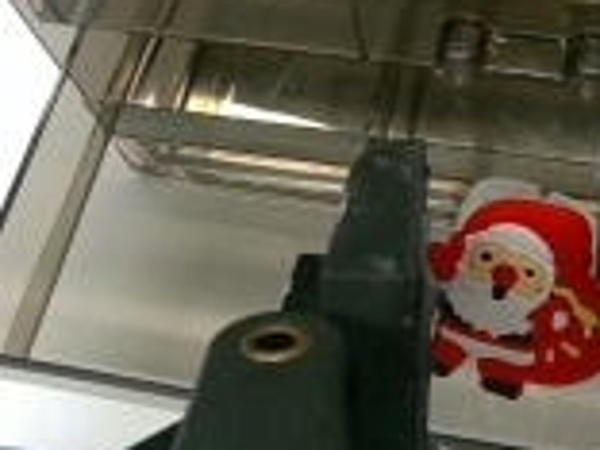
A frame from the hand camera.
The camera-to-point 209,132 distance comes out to 221 millimetres.
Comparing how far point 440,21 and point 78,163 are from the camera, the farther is point 78,163.
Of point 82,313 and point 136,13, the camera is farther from point 82,313.
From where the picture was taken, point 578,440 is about 206 millimetres away.
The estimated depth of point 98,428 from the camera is 234 millimetres.
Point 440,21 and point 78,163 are 101 millimetres apart.
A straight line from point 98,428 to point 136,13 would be 110 millimetres long.
